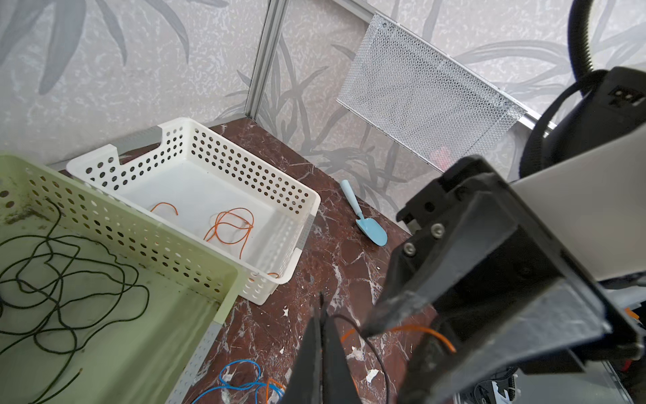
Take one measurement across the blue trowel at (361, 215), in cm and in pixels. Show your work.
Actual span ~ 19.3 cm
Edges: (340, 187), (384, 246)
Span in the image = sqrt((384 - 340)**2 + (246 - 187)**2) = 74 px
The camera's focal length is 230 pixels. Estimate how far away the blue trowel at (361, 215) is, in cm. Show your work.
Distance from the camera = focal length * actual span / span in the image = 230 * 19.3 / 74 = 60.0 cm
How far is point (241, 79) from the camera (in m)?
0.658
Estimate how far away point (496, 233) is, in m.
0.098
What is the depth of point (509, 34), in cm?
47.6
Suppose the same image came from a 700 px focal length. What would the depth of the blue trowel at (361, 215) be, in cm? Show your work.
Distance from the camera = focal length * actual span / span in the image = 700 * 19.3 / 74 = 182.6 cm
